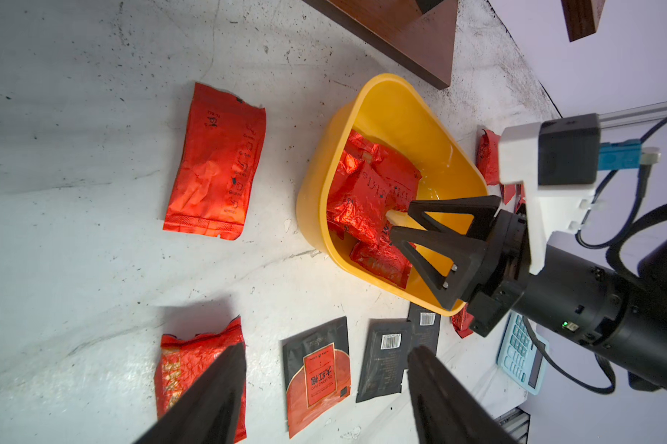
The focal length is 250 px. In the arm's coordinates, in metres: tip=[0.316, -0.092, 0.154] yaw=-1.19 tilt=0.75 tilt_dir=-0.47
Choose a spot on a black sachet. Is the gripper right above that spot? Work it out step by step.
Black sachet: pixel (318, 375)
Where the gripper would land: (235, 283)
Offset right in the picture ≈ 0.081 m
Offset up in the picture ≈ -0.100 m
Picture right, in the arm's axes = (cos(yaw), sin(yaw)) = (cos(-1.19), sin(-1.19)) = (0.372, -0.928)
Picture up, in the arm's axes = (-sin(yaw), cos(yaw)) = (0.928, 0.372)
Move = offset right * picture right + offset up * picture up = 0.081 * (0.372, -0.928) + (-0.100) * (0.928, 0.372) = (-0.063, -0.112) m
New position = tip + move = (0.316, -0.092) + (-0.063, -0.112) = (0.253, -0.204) m
Distance to move = sqrt((-0.063)^2 + (-0.112)^2) = 0.129 m
Lined up (within 0.02 m)? 0.129 >= 0.02, so no
